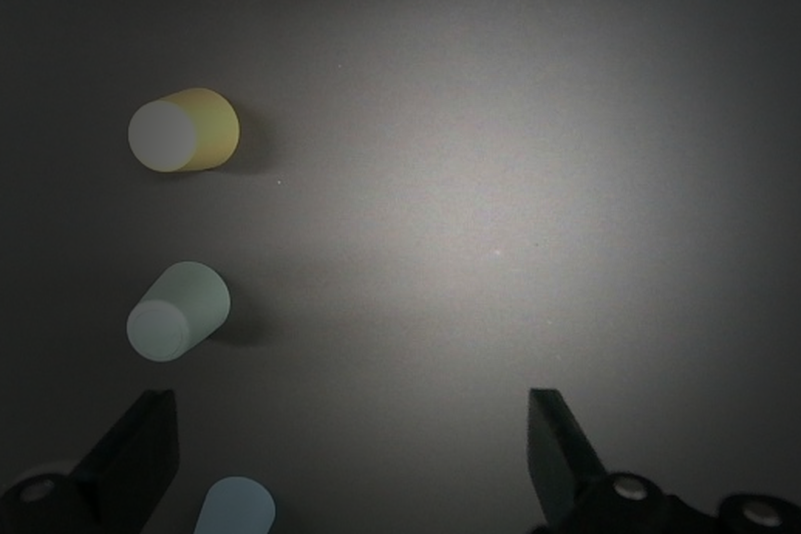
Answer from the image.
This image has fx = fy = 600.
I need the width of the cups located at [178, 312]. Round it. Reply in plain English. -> The breadth of the cups located at [178, 312] is about 3 inches.
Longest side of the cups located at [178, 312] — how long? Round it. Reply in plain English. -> Measured along its longest side, the cups located at [178, 312] is about 4 inches.
